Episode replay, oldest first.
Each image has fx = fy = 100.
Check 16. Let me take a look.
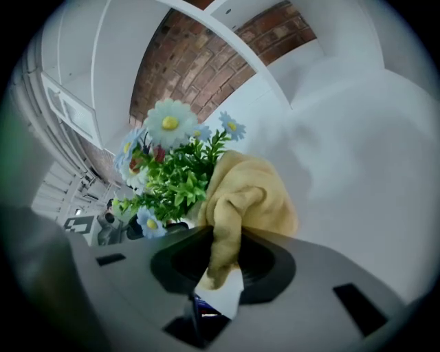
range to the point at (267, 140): 198 millimeters
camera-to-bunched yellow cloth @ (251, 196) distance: 101 millimeters
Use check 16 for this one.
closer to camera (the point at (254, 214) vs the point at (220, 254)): the point at (220, 254)
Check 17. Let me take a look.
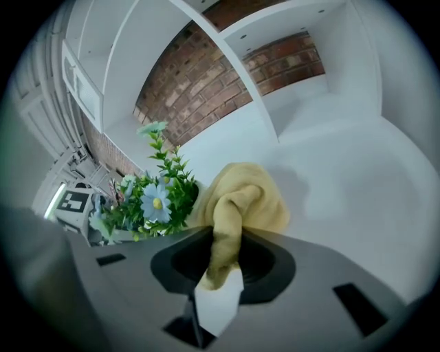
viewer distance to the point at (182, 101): 495 millimeters
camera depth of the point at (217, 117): 526 millimeters
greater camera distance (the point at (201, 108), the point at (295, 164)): the point at (201, 108)
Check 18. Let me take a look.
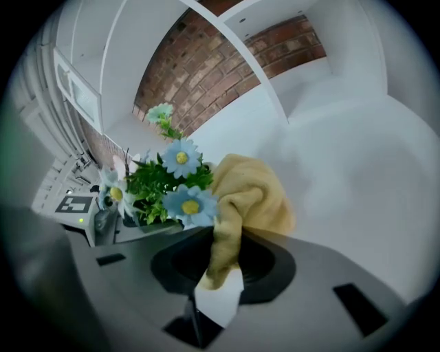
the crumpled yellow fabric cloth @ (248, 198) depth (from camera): 103 millimeters
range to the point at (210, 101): 480 millimeters
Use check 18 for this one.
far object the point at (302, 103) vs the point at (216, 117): the point at (216, 117)
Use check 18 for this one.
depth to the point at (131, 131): 517 millimeters
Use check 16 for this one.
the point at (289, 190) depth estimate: 128 millimeters
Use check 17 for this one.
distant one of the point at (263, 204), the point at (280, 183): the point at (280, 183)
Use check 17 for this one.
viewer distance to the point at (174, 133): 687 millimeters
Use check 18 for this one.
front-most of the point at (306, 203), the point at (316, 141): the point at (306, 203)
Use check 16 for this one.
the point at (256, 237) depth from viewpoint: 76 millimeters
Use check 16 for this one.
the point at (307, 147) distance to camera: 131 millimeters
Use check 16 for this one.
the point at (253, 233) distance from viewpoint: 84 millimeters
